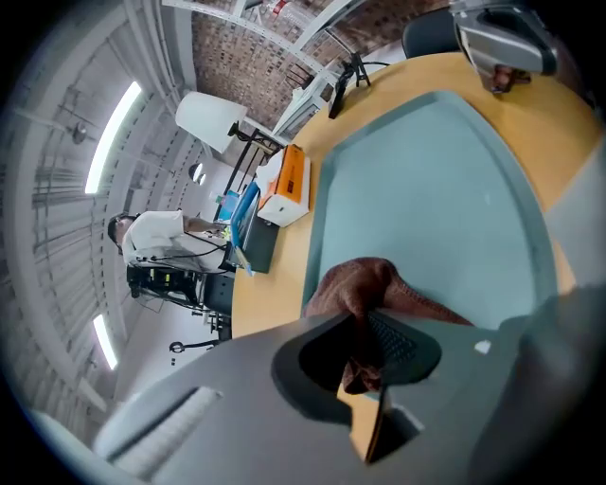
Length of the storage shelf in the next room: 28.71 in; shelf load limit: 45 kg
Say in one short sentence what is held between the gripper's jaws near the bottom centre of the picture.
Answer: It is a crumpled reddish-brown cloth.
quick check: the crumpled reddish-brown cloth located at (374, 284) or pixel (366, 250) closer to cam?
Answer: the crumpled reddish-brown cloth located at (374, 284)
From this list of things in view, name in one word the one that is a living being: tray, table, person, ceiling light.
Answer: Person
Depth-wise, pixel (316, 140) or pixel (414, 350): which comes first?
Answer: pixel (414, 350)
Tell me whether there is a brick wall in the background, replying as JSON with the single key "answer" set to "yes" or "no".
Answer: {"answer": "yes"}
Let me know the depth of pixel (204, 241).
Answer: 78.9 centimetres
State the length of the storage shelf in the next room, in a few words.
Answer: 28.71 in
